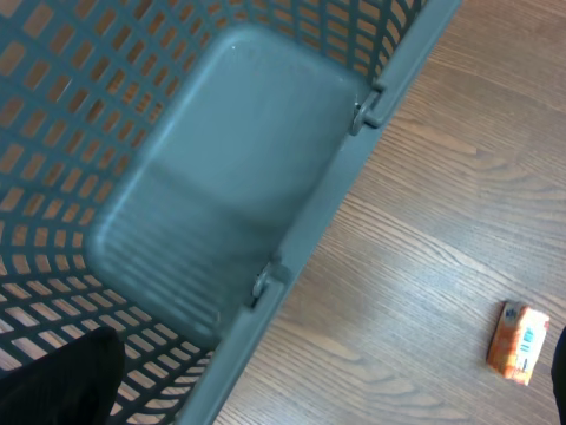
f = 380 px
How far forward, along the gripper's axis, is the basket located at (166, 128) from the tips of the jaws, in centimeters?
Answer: 39.8 cm
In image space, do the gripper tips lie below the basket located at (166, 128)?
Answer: yes
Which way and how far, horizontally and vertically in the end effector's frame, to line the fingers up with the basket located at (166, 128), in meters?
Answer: left 0.199 m, down 0.040 m
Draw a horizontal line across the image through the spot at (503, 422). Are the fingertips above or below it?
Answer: above
